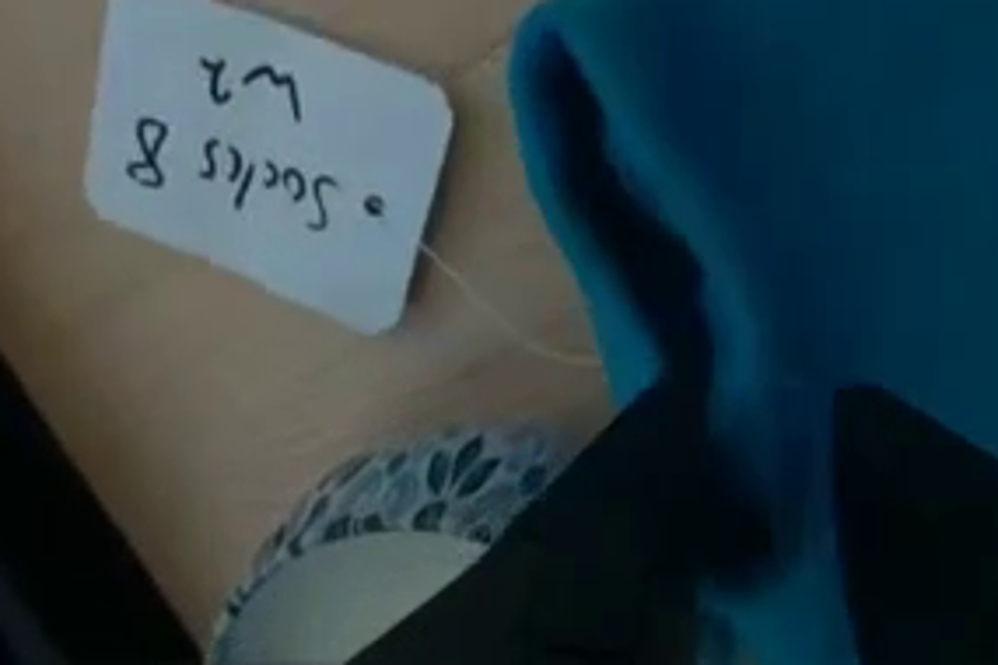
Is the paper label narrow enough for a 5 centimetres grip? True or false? true
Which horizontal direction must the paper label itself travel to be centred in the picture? right
